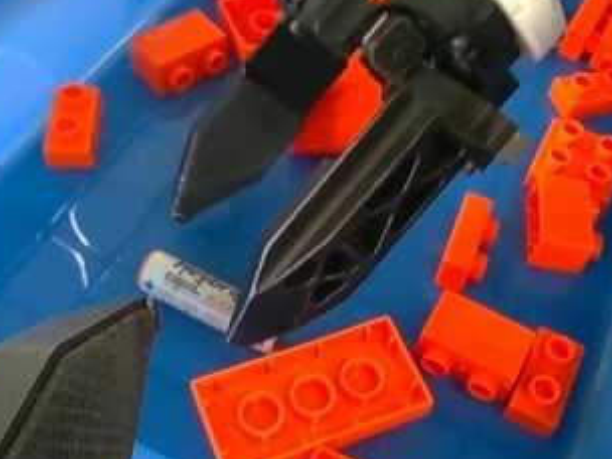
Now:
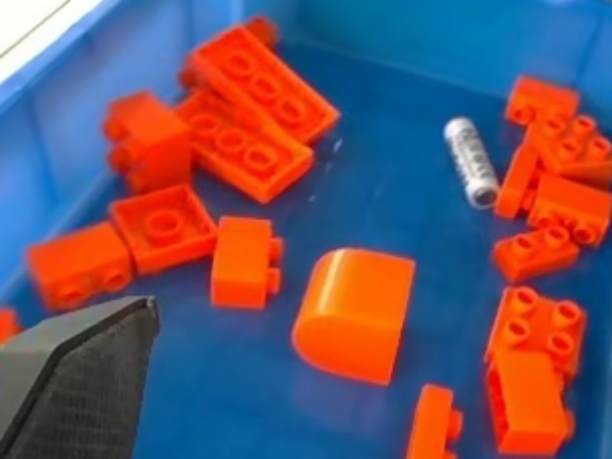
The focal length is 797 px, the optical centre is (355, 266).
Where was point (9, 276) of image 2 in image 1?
[102, 56]
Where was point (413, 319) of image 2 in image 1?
hidden
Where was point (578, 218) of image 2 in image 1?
out of view
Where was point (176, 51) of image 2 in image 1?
out of view
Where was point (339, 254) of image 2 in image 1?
hidden
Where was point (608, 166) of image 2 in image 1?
out of view
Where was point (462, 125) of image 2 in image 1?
out of view
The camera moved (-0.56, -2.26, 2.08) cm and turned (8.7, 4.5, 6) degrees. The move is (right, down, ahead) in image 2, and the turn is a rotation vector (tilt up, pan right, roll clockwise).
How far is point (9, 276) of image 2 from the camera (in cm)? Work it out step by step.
Same point in image 1: (102, 56)
Lens distortion: small
With the camera's turn undone = (102, 56) rotated by (-8.7, -4.5, -6) degrees = (24, 208)
Parallax in y = 208 - 276 = -68 px
Pixels from centre = 208 - 266 = -58 px
Depth = (focal length * move down - pixels from centre * move ahead) / parallax = (797 * (-2.26) - (-58) * 2.08) / (-68) = (-1801.22 - (-120.64)) / (-68) = -1680.58 / (-68) = 24.7 cm
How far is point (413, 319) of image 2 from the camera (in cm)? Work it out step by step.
Same point in image 1: hidden, so can't triangulate
Depth by eye: about 26.9 cm
